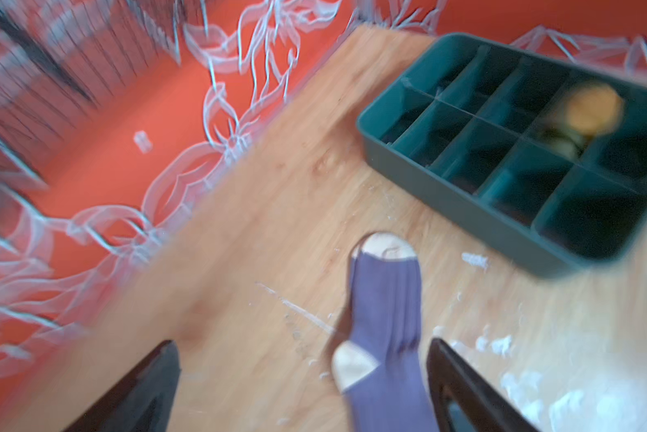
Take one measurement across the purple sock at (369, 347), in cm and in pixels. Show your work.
Real size ≈ 9.6 cm
Edge pixels: (335, 352), (419, 341)
Apparent size = √((419 - 335)² + (352 - 341)²) = 85 px
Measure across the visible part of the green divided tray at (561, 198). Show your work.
Real size ≈ 24.7 cm
Edge pixels: (466, 229), (567, 63)
Apparent size = √((567 - 466)² + (229 - 63)²) = 194 px
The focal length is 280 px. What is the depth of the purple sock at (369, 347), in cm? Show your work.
Depth = focal length · real size / apparent size = 280 · 9.6 / 85 = 31.6 cm
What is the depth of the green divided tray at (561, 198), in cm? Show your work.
Depth = focal length · real size / apparent size = 280 · 24.7 / 194 = 35.6 cm
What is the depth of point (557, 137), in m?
0.335
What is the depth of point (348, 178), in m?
0.453
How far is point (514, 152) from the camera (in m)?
0.348
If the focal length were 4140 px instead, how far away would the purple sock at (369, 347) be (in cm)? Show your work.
Depth = focal length · real size / apparent size = 4140 · 9.6 / 85 = 467.6 cm
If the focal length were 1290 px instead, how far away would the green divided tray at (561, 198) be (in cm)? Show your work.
Depth = focal length · real size / apparent size = 1290 · 24.7 / 194 = 164.2 cm
